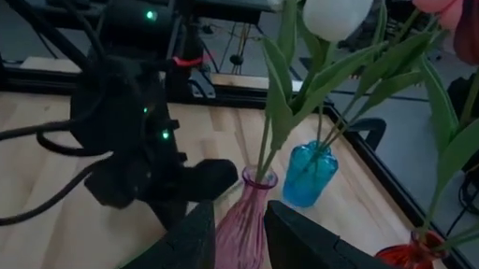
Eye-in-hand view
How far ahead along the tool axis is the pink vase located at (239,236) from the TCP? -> 18.2 cm
